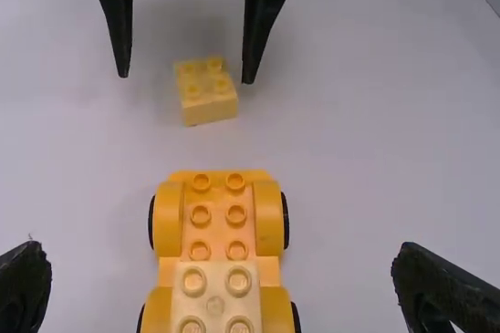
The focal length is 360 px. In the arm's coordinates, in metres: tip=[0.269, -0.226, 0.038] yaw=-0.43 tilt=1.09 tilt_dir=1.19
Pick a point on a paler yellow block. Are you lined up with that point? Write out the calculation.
Paler yellow block: at (215, 305)
Where the gripper would land, going straight down: (229, 293)
Offset right in the picture ≈ -0.005 m
Offset up in the picture ≈ -0.003 m
Picture right, in the arm's axes = (cos(yaw), sin(yaw)) = (cos(-0.43), sin(-0.43)) = (0.909, -0.417)
Picture up, in the arm's axes = (-sin(yaw), cos(yaw)) = (0.417, 0.909)
Move = offset right · picture right + offset up · picture up = -0.005 · (0.909, -0.417) + (-0.003) · (0.417, 0.909) = (-0.006, -0.001) m
Target = tip + move = (0.269, -0.226) + (-0.006, -0.001) = (0.263, -0.227) m
Length of the move = √((-0.006)² + (-0.001)²) = 0.006 m
Lined up (within 0.02 m)? 0.006 < 0.02, so yes
